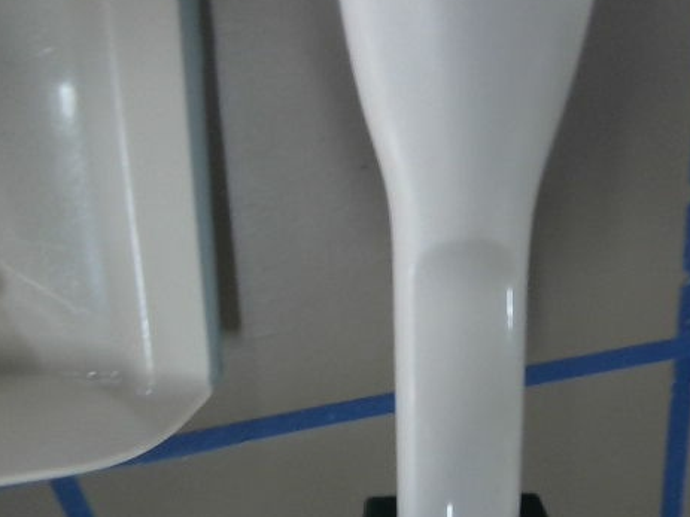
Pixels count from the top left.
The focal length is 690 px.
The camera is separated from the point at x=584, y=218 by 0.23 metres.
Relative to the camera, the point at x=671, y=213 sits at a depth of 0.23 metres.
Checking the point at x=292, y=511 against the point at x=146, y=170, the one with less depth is the point at x=146, y=170.
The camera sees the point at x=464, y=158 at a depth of 0.11 metres.
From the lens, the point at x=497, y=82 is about 0.11 metres away.
